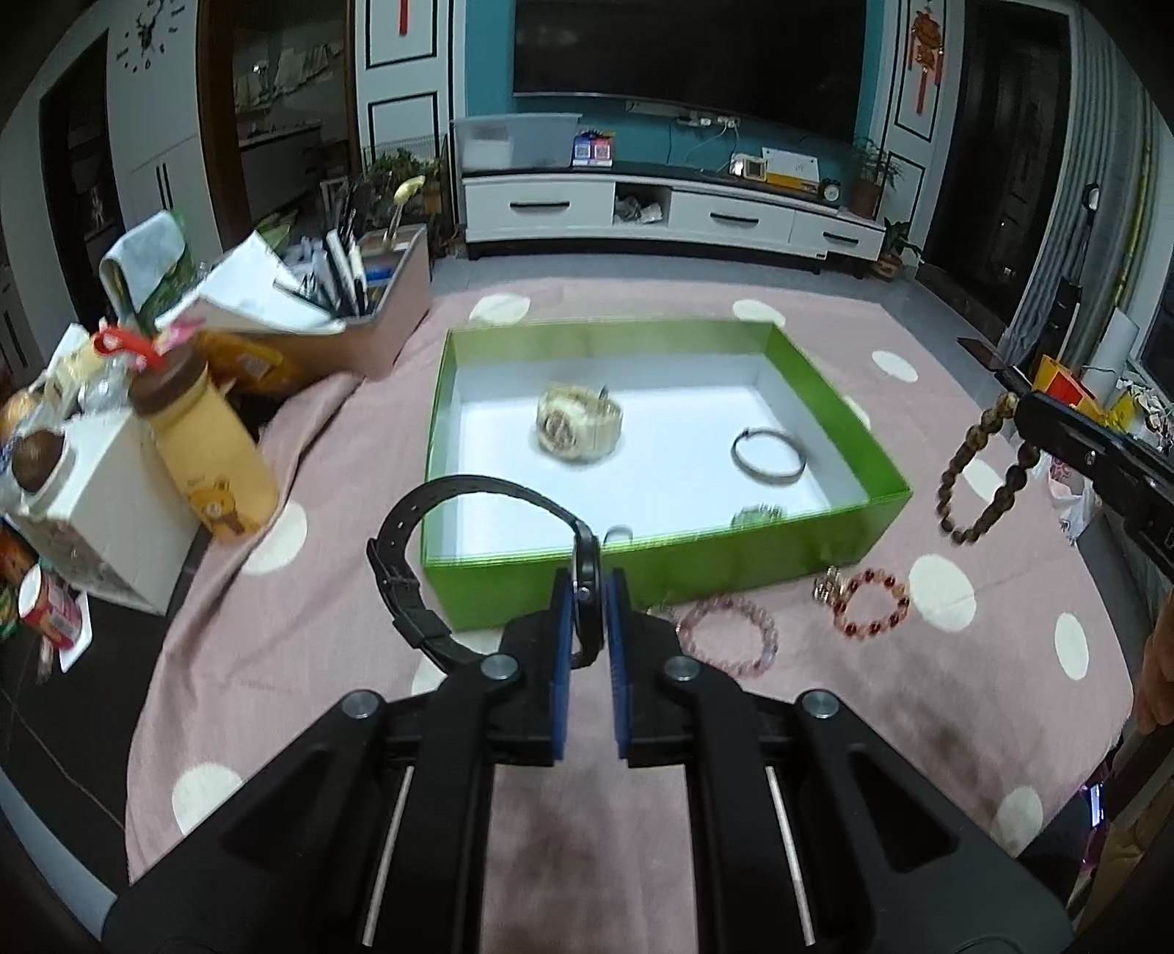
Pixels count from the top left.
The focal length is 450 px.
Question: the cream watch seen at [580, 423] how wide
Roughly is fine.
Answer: around 61 millimeters

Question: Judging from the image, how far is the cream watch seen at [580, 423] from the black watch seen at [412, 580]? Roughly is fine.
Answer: around 196 millimeters

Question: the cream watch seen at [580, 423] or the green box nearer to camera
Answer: the green box

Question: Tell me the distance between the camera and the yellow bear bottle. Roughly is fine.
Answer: around 214 millimeters

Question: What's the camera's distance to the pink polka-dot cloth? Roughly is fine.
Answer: around 206 millimeters

